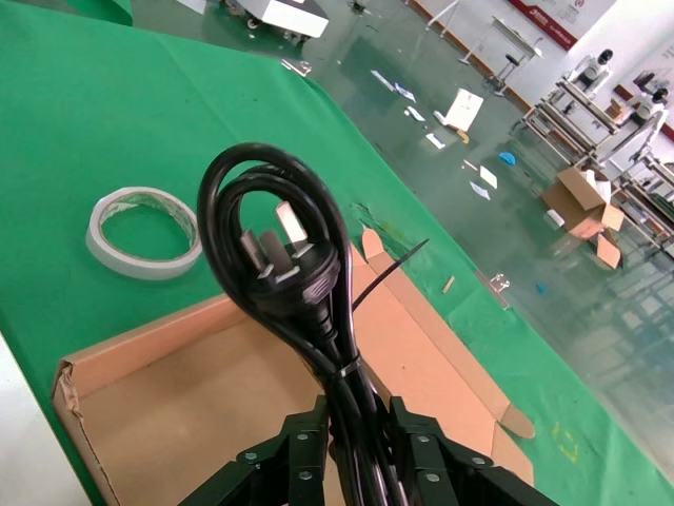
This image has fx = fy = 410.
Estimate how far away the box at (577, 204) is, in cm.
358.4
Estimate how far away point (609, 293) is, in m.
3.586
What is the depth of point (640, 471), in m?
0.552
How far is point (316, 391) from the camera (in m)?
0.345
